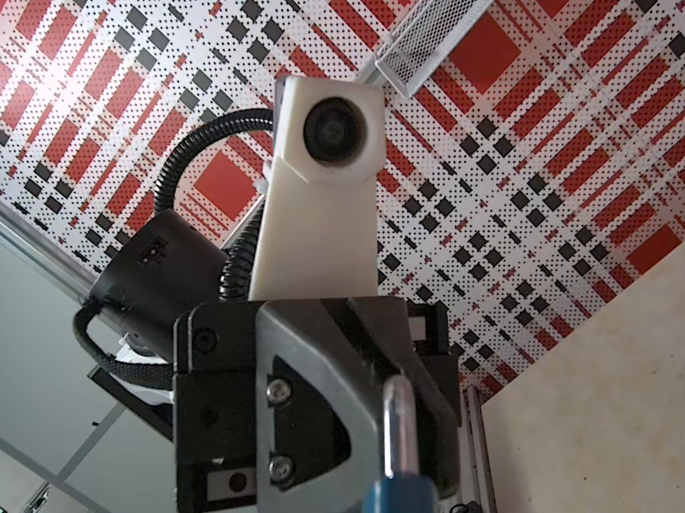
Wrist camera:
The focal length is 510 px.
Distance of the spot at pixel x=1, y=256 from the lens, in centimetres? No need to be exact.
85
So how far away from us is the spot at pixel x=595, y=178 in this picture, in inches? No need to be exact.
26
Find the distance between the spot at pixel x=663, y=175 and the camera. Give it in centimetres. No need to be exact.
66
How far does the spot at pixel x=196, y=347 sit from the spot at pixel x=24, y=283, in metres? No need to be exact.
0.83
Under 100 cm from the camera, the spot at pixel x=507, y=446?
yes
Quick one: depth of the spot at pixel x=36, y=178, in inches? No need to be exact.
31
